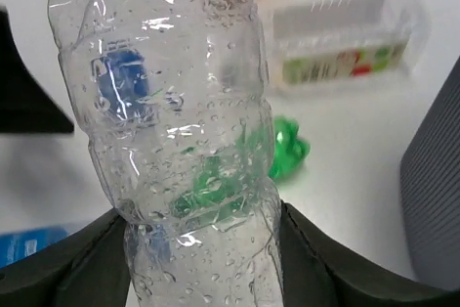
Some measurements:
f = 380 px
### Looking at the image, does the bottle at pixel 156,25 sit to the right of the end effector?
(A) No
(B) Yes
(A) No

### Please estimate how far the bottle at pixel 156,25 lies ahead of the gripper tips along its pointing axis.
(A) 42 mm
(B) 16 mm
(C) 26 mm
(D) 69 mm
(B) 16 mm

